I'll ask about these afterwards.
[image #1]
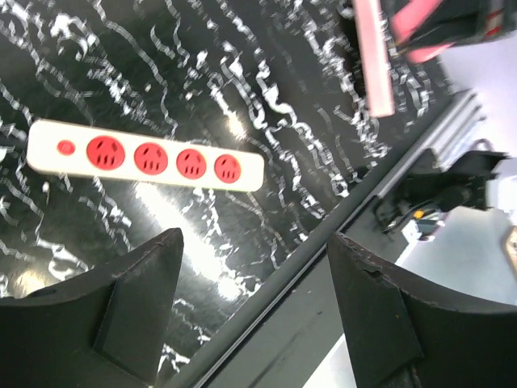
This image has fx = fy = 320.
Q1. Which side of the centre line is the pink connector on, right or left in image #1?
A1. Right

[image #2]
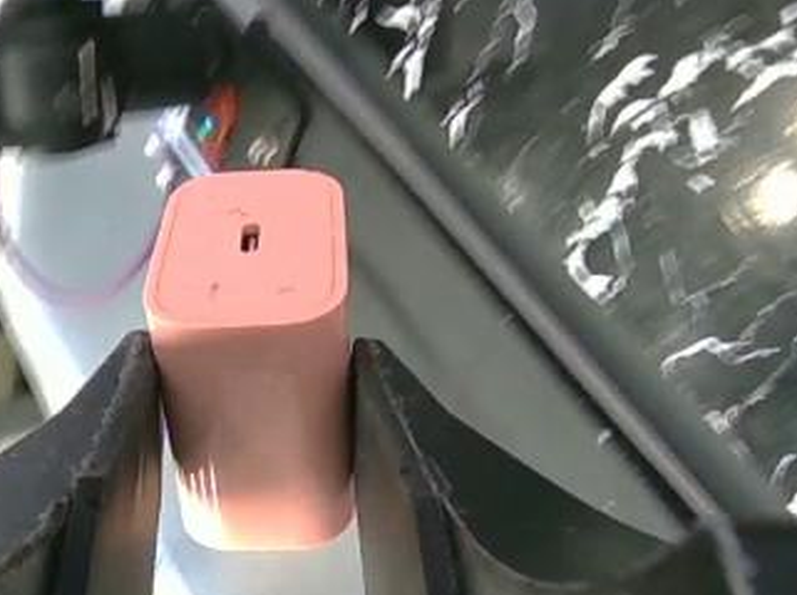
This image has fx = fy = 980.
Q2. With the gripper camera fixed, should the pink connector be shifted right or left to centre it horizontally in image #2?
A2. Right

